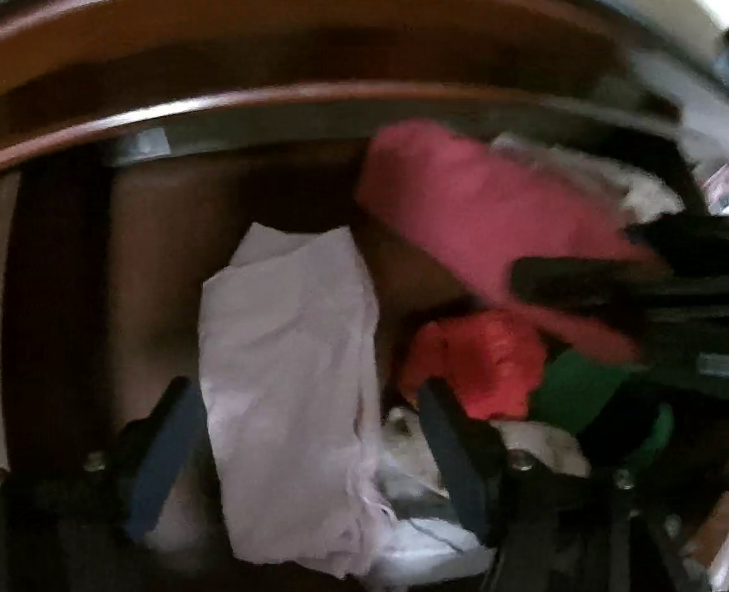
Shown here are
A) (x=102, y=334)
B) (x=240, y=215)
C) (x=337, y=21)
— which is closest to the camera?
(x=337, y=21)

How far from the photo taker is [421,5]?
3.06 inches

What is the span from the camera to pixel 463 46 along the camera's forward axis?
0.098 meters

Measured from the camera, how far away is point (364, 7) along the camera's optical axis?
0.248 feet

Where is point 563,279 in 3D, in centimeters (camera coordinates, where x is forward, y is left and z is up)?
(9.3, -5.3, 0.4)

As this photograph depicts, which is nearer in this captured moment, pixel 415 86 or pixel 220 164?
pixel 415 86

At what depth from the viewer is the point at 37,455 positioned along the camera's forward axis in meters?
0.095

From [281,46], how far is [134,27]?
4.0cm

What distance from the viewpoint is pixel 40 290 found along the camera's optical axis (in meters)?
0.120

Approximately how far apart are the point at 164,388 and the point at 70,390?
0.048m

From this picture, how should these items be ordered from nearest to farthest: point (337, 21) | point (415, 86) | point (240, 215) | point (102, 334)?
1. point (337, 21)
2. point (415, 86)
3. point (102, 334)
4. point (240, 215)

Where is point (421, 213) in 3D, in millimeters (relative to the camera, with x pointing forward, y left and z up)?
(149, -23, 33)

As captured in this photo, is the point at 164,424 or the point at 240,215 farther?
the point at 240,215

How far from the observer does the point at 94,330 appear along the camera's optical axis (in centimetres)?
16.1

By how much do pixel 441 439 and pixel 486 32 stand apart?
0.391 feet

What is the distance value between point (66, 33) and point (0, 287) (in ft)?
0.306

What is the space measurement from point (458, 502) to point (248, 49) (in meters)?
0.129

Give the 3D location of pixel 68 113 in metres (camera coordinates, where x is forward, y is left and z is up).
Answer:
(0.080, 0.087, 0.056)

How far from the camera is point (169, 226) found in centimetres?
18.9

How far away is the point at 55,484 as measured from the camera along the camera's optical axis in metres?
0.056

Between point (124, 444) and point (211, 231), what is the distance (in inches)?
5.59

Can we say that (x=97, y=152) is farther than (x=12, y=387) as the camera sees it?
Yes

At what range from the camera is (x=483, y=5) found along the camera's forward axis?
79 mm
